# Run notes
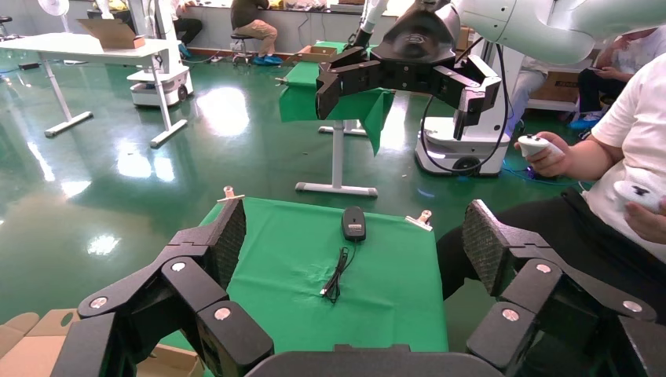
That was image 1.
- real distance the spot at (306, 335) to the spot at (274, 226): 13 inches
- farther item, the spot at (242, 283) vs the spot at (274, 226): the spot at (274, 226)
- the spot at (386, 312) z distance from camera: 27 inches
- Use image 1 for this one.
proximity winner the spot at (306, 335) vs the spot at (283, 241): the spot at (306, 335)
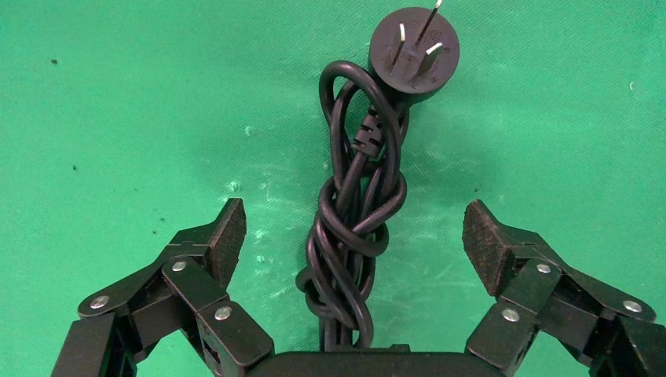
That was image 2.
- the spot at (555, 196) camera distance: 8 inches
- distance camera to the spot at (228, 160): 8 inches
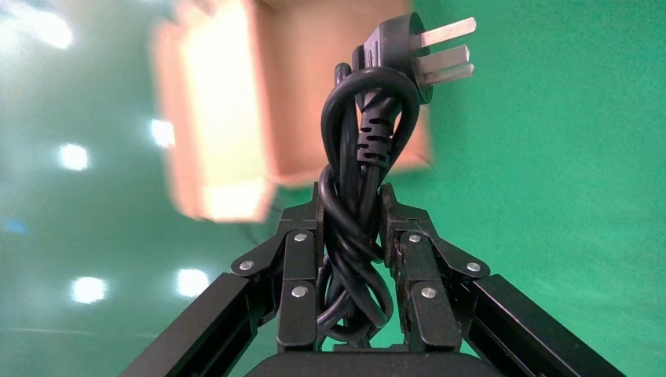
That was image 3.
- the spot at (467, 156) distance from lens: 15 inches
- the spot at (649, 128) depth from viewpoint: 12 inches
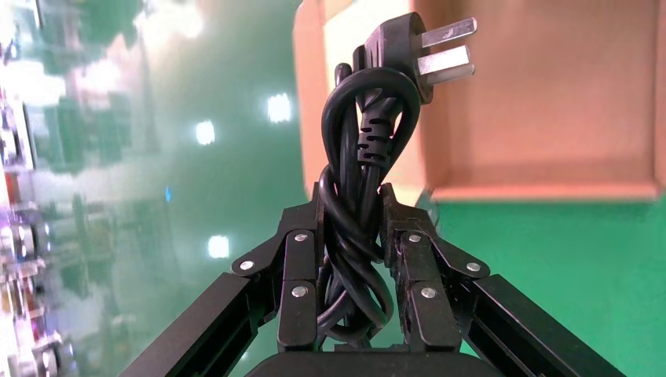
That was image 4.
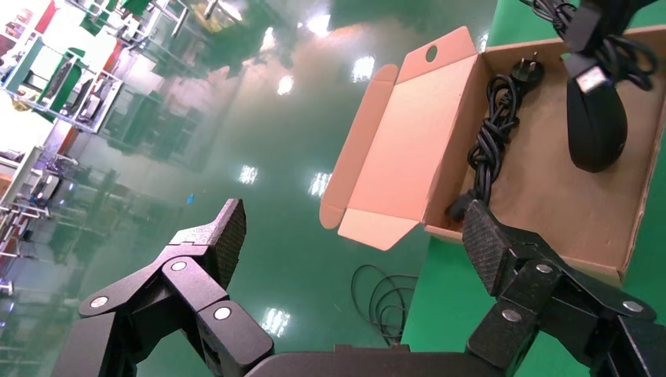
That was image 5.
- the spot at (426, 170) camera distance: 17 inches
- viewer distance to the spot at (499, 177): 16 inches
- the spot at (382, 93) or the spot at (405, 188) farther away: the spot at (382, 93)
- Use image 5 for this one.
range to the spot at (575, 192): 14 inches
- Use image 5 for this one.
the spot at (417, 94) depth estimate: 20 inches
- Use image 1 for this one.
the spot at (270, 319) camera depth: 26 inches
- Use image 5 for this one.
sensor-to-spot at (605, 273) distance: 11 inches
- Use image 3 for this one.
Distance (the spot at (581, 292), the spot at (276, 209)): 14 inches
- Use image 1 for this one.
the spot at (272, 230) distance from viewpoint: 35 inches
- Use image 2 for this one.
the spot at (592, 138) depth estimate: 7 inches
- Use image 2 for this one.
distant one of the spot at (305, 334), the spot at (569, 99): the spot at (305, 334)
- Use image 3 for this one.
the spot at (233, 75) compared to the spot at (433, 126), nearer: the spot at (433, 126)
